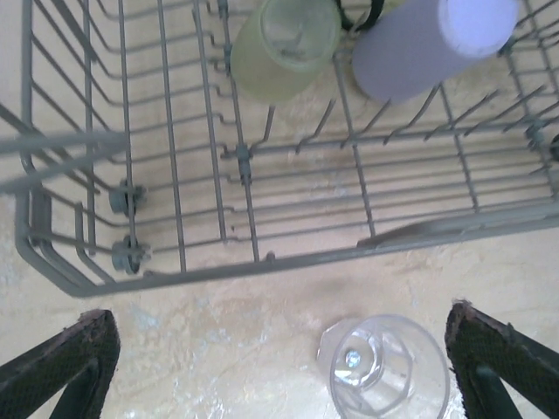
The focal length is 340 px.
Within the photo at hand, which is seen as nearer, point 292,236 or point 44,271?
point 44,271

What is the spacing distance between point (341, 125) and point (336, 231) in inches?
4.67

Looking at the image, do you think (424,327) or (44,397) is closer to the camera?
(44,397)

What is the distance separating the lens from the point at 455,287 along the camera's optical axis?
0.34m

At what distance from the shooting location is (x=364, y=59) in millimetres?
327

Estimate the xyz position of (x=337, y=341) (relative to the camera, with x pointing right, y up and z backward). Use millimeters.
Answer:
(57, -125, -315)

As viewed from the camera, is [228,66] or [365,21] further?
[228,66]

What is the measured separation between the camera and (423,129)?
1.250 feet

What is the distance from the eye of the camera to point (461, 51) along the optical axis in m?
0.23

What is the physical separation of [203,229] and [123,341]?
121 mm

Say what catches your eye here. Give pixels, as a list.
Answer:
- clear cup [384, 371]

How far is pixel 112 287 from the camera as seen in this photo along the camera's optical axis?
164mm

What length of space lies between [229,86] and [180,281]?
26.1 centimetres

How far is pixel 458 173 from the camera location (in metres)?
0.37

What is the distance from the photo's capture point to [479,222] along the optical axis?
0.440 ft

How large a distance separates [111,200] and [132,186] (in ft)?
0.07

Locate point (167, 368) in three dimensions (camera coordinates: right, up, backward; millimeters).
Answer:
(-95, -142, -297)

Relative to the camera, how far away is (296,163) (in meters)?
0.36
